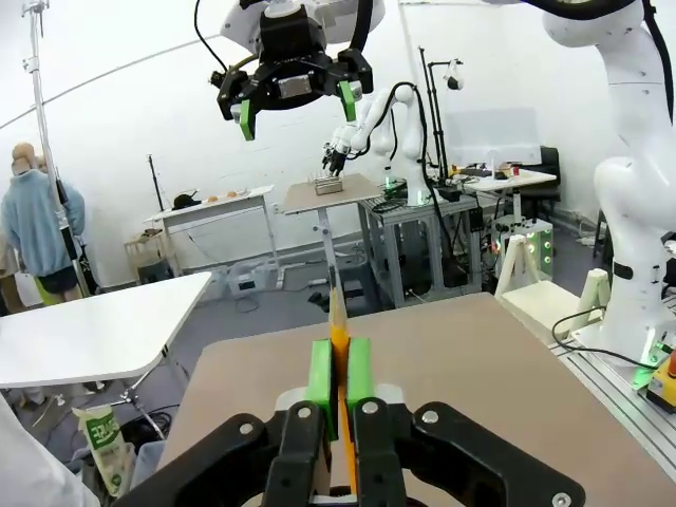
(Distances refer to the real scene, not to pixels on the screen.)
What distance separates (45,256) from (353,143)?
2110 millimetres

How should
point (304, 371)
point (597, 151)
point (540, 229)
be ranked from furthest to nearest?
point (597, 151), point (540, 229), point (304, 371)

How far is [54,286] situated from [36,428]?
0.964 m

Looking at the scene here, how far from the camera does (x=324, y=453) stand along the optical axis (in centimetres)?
10.6

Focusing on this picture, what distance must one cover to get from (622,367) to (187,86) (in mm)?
3981

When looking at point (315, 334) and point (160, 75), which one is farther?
point (160, 75)

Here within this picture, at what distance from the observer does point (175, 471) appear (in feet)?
0.290

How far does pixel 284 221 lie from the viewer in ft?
12.956

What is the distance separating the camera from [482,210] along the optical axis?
2.423 metres

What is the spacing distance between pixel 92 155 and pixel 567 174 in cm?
499.7

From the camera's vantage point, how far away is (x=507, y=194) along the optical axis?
8.826ft

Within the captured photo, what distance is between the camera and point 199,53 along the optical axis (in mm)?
3274

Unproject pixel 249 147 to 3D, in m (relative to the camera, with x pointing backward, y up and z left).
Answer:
(-3.653, 1.130, 0.912)

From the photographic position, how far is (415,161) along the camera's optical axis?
7.614 ft

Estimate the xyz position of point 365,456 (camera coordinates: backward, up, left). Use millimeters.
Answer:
(-91, -51, -7)

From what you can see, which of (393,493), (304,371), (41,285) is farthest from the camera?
(41,285)

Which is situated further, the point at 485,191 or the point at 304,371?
the point at 485,191

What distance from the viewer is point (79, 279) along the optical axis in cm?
155.0

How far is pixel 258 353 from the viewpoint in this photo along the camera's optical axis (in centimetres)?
69.8

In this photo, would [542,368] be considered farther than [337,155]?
No

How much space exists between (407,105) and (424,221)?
782mm

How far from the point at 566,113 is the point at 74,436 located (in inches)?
186.19

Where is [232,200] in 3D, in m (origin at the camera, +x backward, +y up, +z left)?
(-3.366, 0.547, 0.982)
